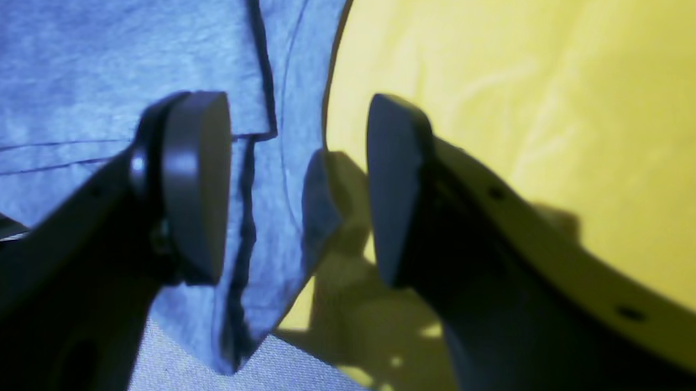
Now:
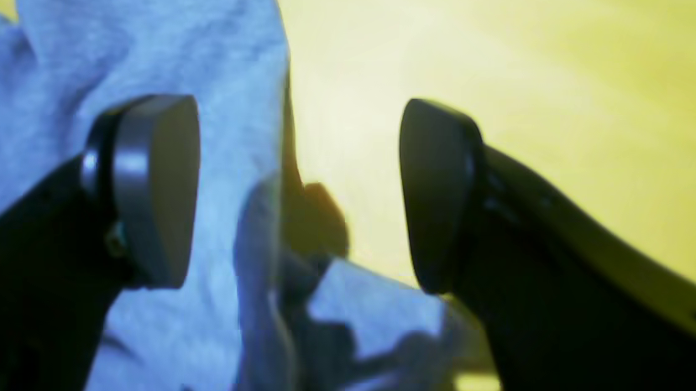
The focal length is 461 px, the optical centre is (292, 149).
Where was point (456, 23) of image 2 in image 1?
out of view
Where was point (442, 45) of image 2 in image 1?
out of view
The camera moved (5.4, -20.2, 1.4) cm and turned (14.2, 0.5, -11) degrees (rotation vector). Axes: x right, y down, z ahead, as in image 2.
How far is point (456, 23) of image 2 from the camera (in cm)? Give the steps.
Same point in image 1: out of view, so can't triangulate
Depth by eye ≈ 21.4 cm
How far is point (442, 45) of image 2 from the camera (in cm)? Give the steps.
Same point in image 1: out of view, so can't triangulate
Depth by eye ≈ 21.3 cm
